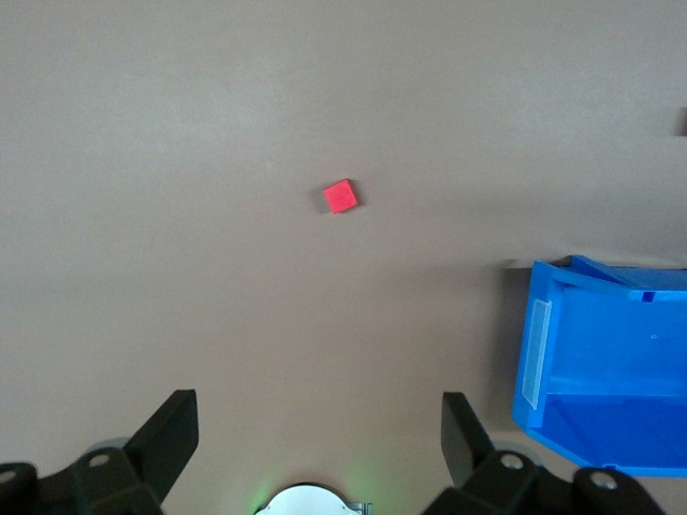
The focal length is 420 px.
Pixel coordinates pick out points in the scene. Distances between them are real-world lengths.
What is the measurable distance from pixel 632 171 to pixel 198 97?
1.903 ft

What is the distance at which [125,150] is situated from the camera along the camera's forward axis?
22.01 inches

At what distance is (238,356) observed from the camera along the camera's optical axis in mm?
627

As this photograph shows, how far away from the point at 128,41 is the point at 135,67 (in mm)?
31

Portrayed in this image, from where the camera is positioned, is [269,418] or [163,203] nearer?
[163,203]

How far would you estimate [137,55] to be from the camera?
20.87 inches

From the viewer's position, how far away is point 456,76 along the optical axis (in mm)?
524

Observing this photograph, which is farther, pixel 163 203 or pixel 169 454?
pixel 163 203

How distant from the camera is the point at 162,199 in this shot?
57.3 cm

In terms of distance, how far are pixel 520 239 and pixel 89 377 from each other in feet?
2.22

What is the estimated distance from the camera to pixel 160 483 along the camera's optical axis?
0.12 metres

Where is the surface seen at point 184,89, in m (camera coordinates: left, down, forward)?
(0.212, -0.225, 0.538)

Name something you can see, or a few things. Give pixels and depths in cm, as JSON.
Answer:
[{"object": "blue bin", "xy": [532, 352], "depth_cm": 55.9}]

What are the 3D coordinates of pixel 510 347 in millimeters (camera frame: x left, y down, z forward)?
(-241, 125, 610)

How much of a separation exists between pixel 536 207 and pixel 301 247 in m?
0.33

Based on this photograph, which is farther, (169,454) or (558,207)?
(558,207)

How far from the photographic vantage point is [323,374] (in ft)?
2.06

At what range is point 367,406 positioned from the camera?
0.64 metres
